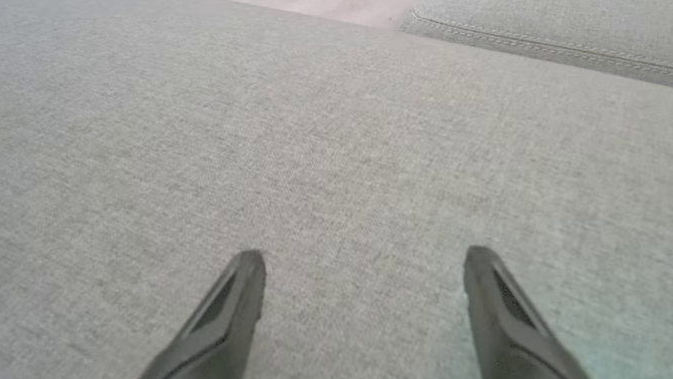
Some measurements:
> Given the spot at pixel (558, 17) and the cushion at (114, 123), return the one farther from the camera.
The spot at pixel (558, 17).
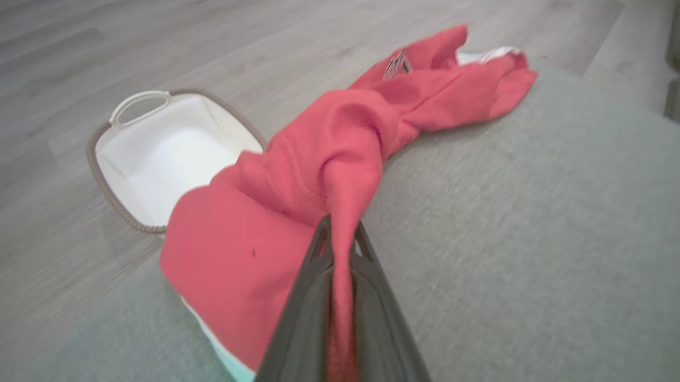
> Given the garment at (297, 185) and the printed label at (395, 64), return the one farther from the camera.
The printed label.
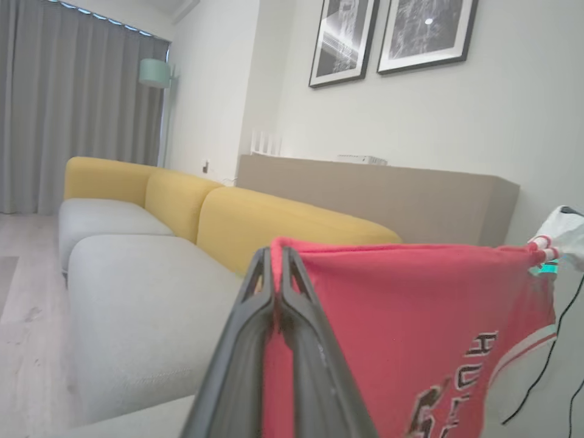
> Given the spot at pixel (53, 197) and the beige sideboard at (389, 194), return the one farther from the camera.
The spot at pixel (53, 197).
